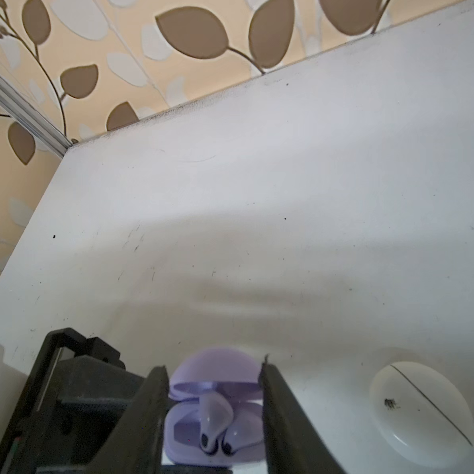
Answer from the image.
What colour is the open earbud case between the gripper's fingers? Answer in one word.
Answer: Purple
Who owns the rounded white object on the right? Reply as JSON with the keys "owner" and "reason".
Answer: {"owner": null, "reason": "The photo does not show who owns it, so I can't tell."}
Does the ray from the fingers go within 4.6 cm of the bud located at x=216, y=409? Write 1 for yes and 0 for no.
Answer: 1
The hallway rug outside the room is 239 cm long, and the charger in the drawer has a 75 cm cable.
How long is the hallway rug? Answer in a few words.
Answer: 239 cm long
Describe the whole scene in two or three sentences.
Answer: A black gripper is at an open earbud case with earbuds inside, above a flat white surface with a few dark specks and marks. A smooth, rounded white object with a thin dark line across it sits to the right. Behind the surface is a wall covered in a leaf pattern.
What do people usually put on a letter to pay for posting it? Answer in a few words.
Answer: A postage stamp
